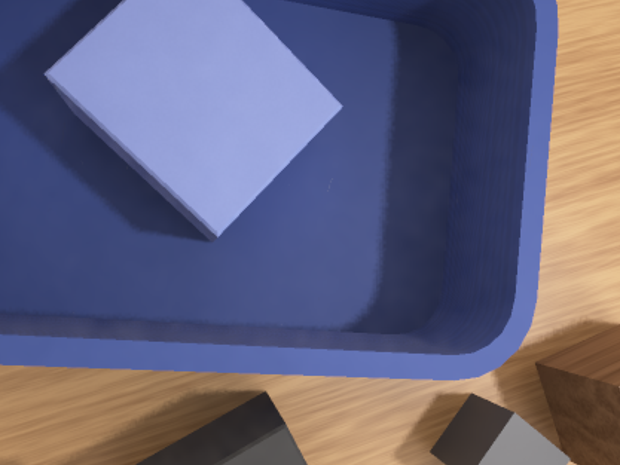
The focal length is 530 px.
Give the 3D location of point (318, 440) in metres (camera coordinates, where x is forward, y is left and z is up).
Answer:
(0.183, -0.003, -0.074)

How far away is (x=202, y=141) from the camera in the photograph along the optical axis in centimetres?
14.1

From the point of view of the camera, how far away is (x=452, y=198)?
0.634 ft

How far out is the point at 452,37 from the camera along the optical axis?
195 millimetres

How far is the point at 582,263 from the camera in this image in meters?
0.210

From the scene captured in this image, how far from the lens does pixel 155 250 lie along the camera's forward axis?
0.172 metres

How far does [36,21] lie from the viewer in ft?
0.553

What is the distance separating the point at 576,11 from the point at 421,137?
0.085 m

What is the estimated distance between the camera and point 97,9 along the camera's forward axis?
0.567 feet

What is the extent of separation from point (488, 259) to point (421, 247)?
3.1 cm

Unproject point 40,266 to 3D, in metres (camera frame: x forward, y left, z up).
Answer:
(0.164, 0.084, -0.011)

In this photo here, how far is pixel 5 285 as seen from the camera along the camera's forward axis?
0.161 meters
